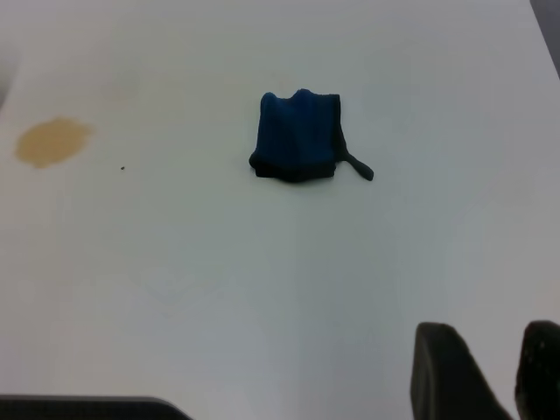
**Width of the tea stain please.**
around 86 millimetres

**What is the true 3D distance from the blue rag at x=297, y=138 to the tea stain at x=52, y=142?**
around 279 millimetres

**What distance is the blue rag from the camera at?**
around 591 millimetres

